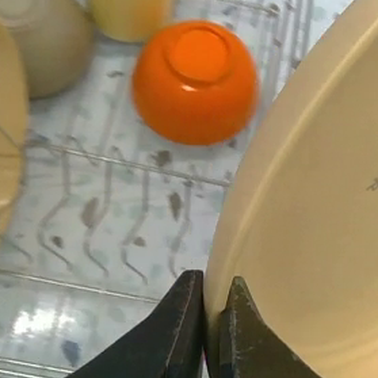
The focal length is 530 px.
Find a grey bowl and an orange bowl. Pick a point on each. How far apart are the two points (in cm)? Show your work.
Grey bowl: at (40, 22), depth ≈ 41.0 cm
Orange bowl: at (197, 82), depth ≈ 42.1 cm
Offset across the image ≈ 13.0 cm
Depth offset = 42.1 - 41.0 = 1.1 cm
Straight-line distance = sqrt(offset across the image^2 + depth offset^2) = sqrt(13.0^2 + 1.1^2) = 13.0 cm
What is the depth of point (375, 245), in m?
0.187
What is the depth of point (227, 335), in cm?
10.0
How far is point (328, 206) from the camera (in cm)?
15.6
